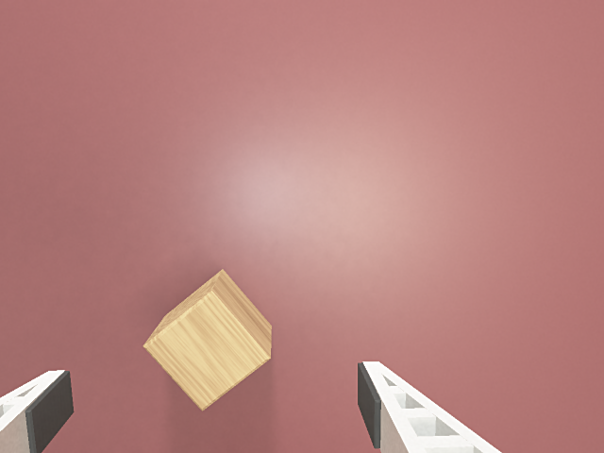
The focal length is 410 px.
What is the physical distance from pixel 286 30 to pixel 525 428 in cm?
23.9

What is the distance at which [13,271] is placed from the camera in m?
0.198

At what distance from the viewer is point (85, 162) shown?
0.631 feet

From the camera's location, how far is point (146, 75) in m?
0.189

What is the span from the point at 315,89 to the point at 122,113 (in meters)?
0.093

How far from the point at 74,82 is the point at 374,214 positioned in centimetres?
15.7

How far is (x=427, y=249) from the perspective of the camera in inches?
8.26

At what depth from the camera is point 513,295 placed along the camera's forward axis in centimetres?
21.6

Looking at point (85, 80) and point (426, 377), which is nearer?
point (85, 80)

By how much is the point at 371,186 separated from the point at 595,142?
0.109m

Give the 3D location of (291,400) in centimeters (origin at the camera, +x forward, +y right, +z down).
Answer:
(21.8, -0.6, 9.2)

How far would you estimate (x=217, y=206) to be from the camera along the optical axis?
200 millimetres

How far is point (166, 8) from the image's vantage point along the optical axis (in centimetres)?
18.5

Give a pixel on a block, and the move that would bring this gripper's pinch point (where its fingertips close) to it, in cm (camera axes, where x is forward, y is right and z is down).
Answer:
(211, 341), offset (5.5, -1.3, 0.3)

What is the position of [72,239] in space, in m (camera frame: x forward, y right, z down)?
(0.197, -0.115, 0.006)

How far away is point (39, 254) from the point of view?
197 mm
